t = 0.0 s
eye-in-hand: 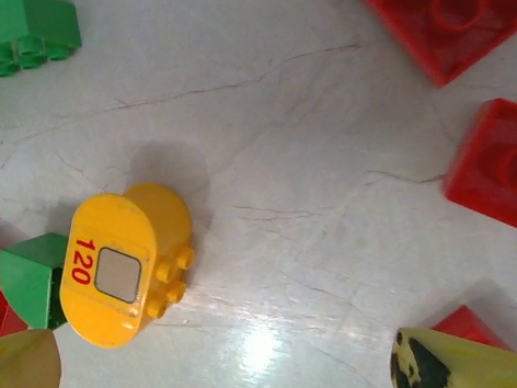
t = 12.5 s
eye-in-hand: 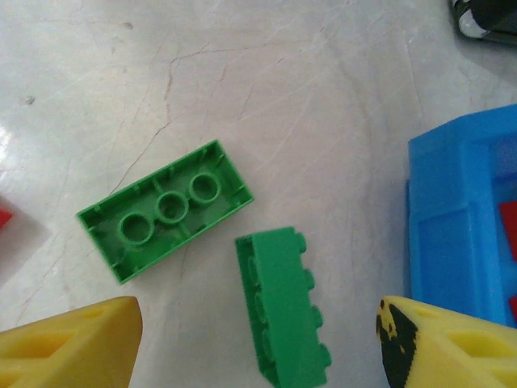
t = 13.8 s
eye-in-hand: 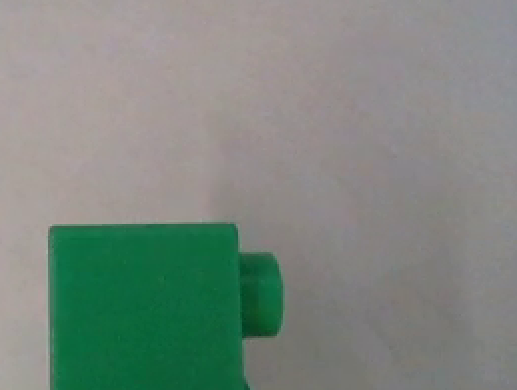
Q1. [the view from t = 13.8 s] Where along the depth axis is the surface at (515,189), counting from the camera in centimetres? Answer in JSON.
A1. {"result_cm": 15.2}

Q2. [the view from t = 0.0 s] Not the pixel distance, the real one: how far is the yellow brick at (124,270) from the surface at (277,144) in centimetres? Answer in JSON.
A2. {"result_cm": 7.5}

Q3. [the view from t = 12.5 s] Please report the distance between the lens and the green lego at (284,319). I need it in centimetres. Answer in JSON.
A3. {"result_cm": 12.4}

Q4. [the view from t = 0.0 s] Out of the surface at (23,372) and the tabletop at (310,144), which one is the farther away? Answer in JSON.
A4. {"result": "tabletop at (310,144)"}

